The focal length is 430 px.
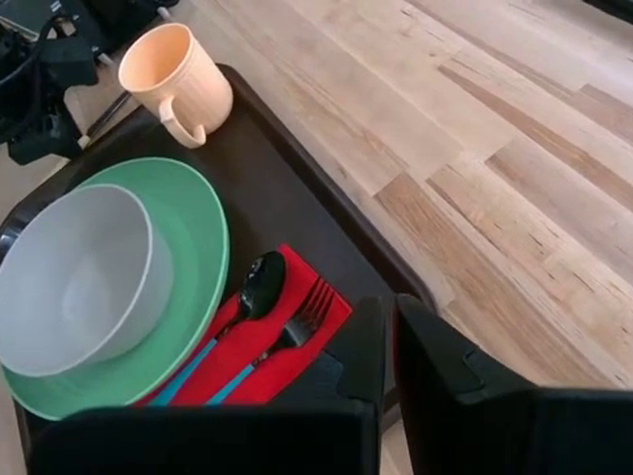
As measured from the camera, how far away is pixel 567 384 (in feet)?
0.884

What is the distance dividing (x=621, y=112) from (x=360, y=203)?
226mm

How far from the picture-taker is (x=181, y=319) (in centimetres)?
38.8

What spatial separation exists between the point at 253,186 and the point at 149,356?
0.602 feet

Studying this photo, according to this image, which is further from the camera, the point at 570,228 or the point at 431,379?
the point at 570,228

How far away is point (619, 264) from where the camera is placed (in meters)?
0.286

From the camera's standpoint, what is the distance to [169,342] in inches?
15.05

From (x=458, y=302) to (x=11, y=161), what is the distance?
622 millimetres

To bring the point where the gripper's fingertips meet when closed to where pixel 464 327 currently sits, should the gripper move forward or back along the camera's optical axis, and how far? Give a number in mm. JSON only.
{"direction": "forward", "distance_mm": 200}

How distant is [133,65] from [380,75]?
252 millimetres

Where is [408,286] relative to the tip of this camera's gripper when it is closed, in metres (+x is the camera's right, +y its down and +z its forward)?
(0.052, 0.019, 0.213)

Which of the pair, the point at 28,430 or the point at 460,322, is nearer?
the point at 460,322

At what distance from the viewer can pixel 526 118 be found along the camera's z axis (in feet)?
1.174

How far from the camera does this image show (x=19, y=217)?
0.523 metres

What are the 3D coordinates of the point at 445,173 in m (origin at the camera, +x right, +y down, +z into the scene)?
(0.112, -0.056, 0.366)

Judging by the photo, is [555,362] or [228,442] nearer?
[228,442]

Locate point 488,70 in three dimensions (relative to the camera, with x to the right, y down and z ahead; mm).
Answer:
(163, -157, 392)

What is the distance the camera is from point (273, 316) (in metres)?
0.361

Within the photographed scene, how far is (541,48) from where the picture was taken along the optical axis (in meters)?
0.380

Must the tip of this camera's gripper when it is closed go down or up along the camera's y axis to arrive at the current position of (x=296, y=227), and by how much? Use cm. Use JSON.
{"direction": "up", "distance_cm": 2.8}

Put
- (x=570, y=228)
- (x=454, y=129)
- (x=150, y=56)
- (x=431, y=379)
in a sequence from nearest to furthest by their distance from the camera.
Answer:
(x=431, y=379), (x=570, y=228), (x=454, y=129), (x=150, y=56)

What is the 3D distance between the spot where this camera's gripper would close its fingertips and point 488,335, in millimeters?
226

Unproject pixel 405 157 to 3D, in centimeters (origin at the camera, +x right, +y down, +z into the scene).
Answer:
(8.2, -7.3, 38.7)

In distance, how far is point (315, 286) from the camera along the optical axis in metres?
0.355

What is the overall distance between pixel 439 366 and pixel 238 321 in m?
0.322

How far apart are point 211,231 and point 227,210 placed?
0.126 feet

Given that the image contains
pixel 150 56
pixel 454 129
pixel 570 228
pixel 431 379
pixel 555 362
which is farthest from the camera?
pixel 150 56
